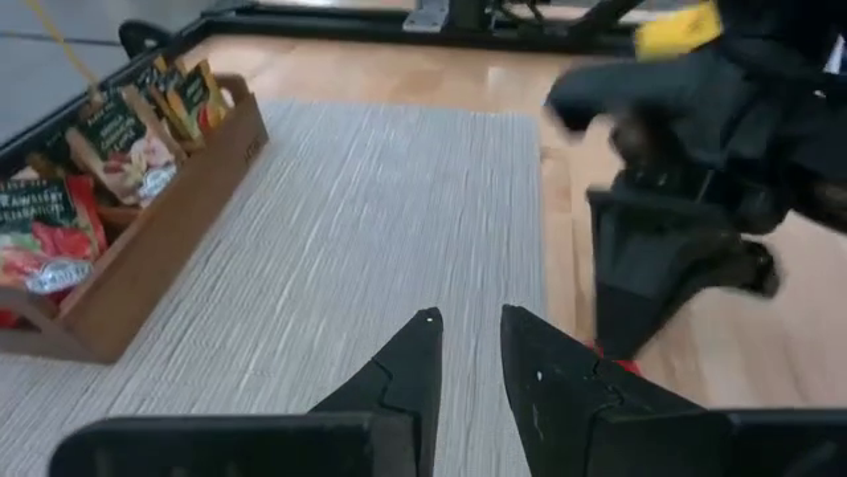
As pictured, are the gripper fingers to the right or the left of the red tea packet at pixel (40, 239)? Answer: right
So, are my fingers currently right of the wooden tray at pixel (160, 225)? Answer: Yes.
